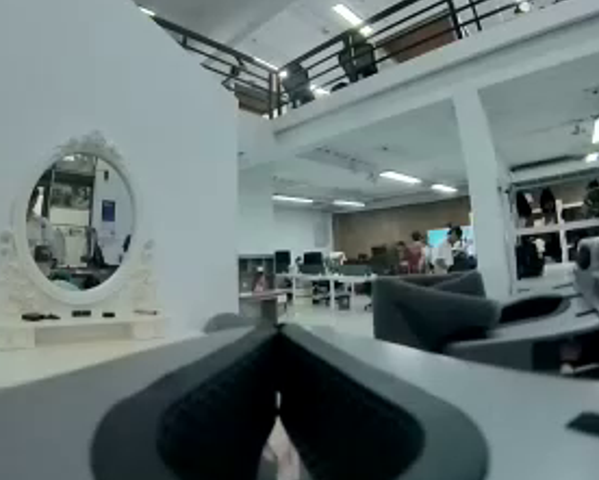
Prompt: How much distance separates the camera from the surface at (257, 83), in cm?
Response: 392 centimetres

Prompt: How much distance separates the camera from the surface at (361, 118), in cm?
Response: 316 centimetres

Prompt: How much distance separates the camera from the surface at (511, 200), in cm?
Response: 247 centimetres

Prompt: How much distance separates the camera from the surface at (391, 120), in cm?
Response: 314 centimetres

Prompt: How much distance separates the camera from the surface at (346, 96), in cm?
Response: 317 centimetres

Prompt: How much distance separates the camera from the surface at (81, 337), in cm?
Response: 108 centimetres

Prompt: Where along the depth axis is the surface at (485, 48), counting from the camera, in cm?
Response: 227 centimetres

Prompt: What is the true 3D distance from the surface at (361, 118) to the surface at (346, 96), in cm?
Response: 29 centimetres

